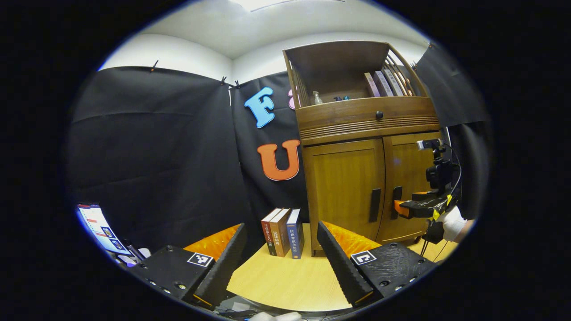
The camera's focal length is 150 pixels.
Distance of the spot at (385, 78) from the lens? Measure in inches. I'd say 17.8 inches.
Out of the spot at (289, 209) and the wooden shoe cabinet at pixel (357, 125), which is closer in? the wooden shoe cabinet at pixel (357, 125)
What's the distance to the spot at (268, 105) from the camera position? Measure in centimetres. Around 96.3 centimetres.
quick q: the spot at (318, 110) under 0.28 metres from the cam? No.
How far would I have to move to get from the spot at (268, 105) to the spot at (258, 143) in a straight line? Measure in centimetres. Estimated: 32.7 centimetres.
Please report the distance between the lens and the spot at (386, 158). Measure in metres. The camera is 0.369 metres from the spot at (386, 158).
